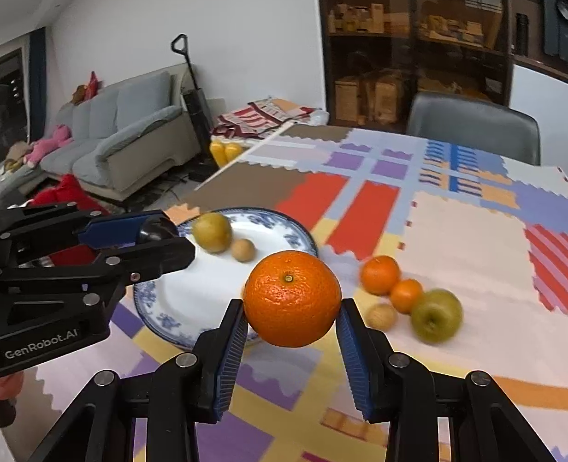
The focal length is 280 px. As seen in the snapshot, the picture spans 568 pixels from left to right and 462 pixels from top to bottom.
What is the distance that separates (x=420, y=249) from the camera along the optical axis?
0.316 m

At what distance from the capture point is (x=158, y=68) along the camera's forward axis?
197.4 cm

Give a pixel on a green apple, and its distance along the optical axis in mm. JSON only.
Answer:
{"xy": [437, 314], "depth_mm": 202}

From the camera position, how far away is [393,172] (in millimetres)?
469

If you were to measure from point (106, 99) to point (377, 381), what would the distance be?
124.26 inches

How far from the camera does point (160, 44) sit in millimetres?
1811

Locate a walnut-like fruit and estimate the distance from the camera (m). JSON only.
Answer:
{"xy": [382, 316], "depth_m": 0.230}

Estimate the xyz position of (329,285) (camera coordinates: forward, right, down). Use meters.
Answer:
(0.108, 0.017, 0.021)

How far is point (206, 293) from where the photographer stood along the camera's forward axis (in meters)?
0.297

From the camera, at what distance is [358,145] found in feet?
1.884

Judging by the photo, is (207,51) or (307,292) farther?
(207,51)

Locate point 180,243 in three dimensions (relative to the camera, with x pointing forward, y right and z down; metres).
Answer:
(0.150, -0.058, 0.007)

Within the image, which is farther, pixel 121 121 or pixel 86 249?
pixel 121 121

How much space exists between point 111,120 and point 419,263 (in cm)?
289.9

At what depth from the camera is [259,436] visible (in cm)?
17.8

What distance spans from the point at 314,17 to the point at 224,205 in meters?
1.445

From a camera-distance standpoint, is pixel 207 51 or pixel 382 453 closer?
pixel 382 453

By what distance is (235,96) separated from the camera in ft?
6.038
